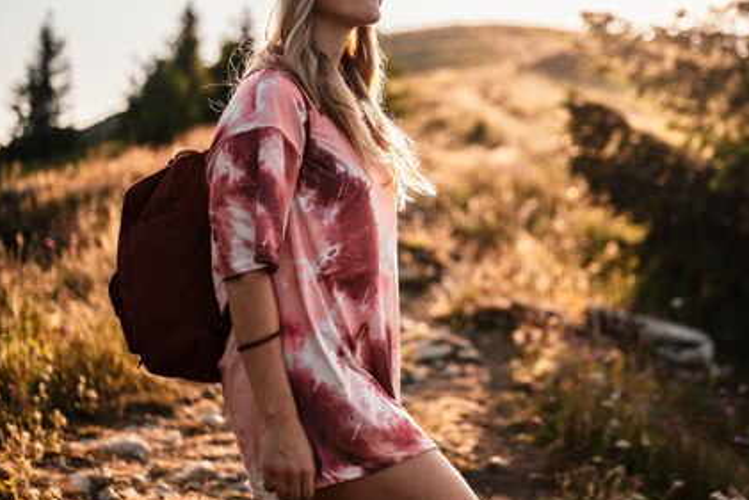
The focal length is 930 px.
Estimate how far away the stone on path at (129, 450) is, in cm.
499.2
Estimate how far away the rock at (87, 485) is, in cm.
448.2
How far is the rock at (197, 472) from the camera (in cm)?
493.8
